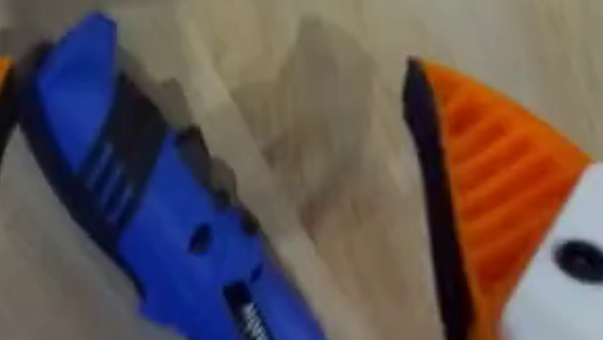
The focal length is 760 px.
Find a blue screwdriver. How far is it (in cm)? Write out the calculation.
Location: (167, 232)
Opposite edges: (133, 284), (241, 204)
Span in pixels = √((241 − 133)² + (284 − 204)²) = 134 px
Actual span ≈ 4.9 cm
Distance from the camera = focal length × actual span ÷ span in pixels = 760 × 4.9 ÷ 134 = 27.8 cm
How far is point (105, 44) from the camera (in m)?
0.254
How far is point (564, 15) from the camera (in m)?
0.342
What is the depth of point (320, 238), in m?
0.332
